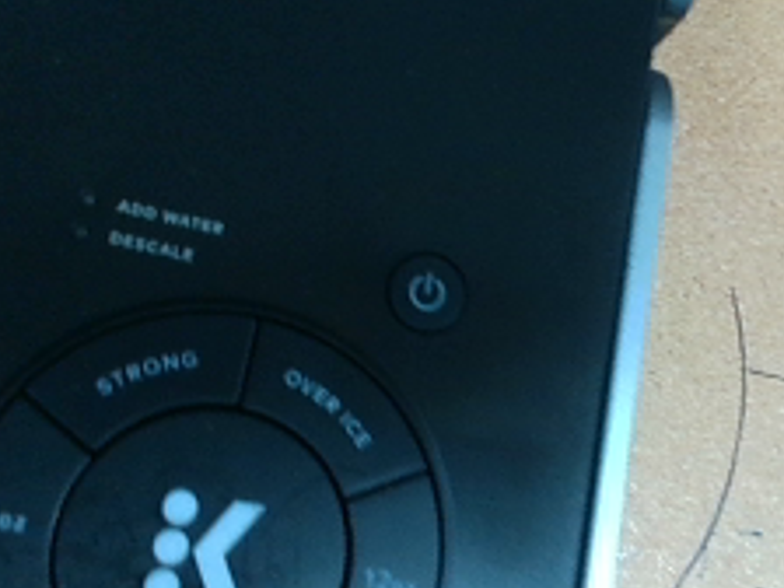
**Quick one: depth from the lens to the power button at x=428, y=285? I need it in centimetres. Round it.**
16 centimetres

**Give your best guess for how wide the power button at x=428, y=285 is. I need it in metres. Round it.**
0.01 metres

